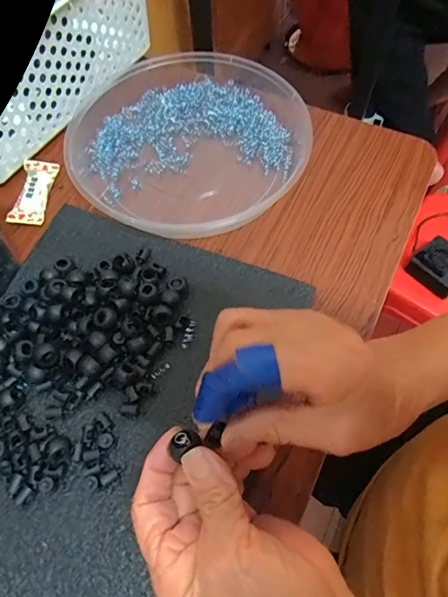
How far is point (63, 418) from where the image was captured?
0.300 metres

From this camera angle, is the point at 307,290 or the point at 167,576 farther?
the point at 307,290

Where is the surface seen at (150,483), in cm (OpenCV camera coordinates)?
(-3.9, 9.9, 22.0)

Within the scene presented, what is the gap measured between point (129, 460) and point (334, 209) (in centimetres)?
28.4

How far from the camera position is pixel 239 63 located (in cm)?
44.3

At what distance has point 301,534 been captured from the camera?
22.0 centimetres

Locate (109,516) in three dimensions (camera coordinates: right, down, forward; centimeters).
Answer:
(-7.6, 14.5, 27.3)

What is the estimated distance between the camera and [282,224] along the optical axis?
1.278ft

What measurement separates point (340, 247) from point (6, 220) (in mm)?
315

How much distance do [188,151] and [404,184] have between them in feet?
0.727

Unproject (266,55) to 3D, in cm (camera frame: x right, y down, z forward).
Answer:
(13.9, -78.8, 132.9)

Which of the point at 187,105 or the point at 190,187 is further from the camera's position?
the point at 187,105

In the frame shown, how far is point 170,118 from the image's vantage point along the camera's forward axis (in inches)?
17.68

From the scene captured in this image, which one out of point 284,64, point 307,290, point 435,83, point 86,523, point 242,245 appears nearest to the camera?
point 86,523

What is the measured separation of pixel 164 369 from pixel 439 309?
491mm

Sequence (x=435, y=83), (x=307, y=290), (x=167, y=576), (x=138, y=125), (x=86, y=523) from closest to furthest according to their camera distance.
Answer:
(x=167, y=576) → (x=86, y=523) → (x=307, y=290) → (x=138, y=125) → (x=435, y=83)

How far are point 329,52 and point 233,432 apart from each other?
145.7 centimetres

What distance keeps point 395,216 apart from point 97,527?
358 millimetres

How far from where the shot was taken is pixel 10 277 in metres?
0.360

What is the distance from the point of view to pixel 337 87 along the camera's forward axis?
1252 mm

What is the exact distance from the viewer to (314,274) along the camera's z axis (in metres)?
0.365

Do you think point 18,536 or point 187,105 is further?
point 187,105

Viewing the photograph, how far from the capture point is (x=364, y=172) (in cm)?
41.8
